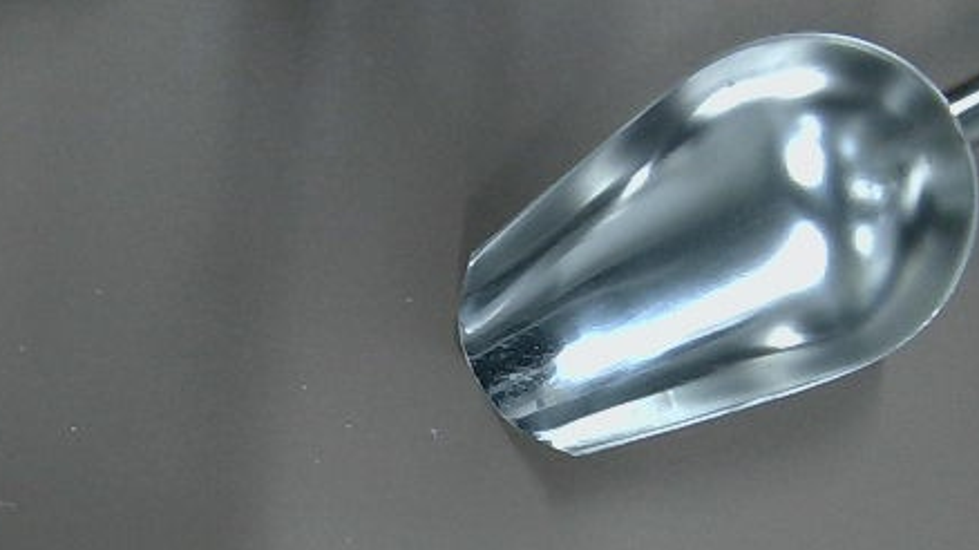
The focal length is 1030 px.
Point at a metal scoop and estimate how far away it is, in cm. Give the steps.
Pixel: (770, 231)
Opposite edges: (725, 57), (832, 378)
Apparent size = √((832 − 725)² + (378 − 57)²) = 338 px
Real size ≈ 9.6 cm
Distance from the camera = focal length × real size / apparent size = 1030 × 9.6 / 338 = 29.3 cm
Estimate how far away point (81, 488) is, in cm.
32.8
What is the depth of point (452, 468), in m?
0.329
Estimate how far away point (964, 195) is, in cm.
28.6
